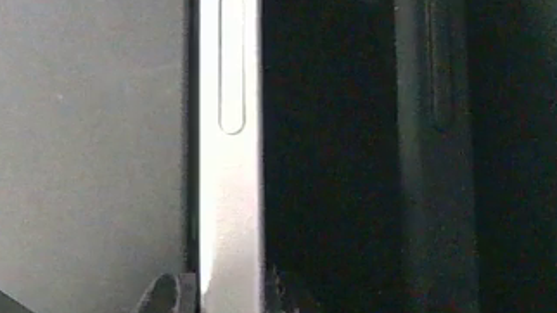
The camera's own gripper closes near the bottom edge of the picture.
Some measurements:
the black phone case at (364, 51) side relative to gripper (left/right): Right
TCP to the black phone case at (364, 51) along tool axis: 33 millimeters
Aim at the black phone case at (364, 51) image vertical direction: Up
